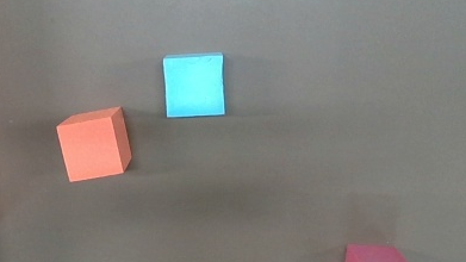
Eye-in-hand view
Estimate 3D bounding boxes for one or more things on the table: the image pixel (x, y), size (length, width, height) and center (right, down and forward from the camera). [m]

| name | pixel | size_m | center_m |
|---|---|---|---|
| orange cube | [93, 144] | [0.067, 0.065, 0.061] | [-0.146, 0.009, 0.495] |

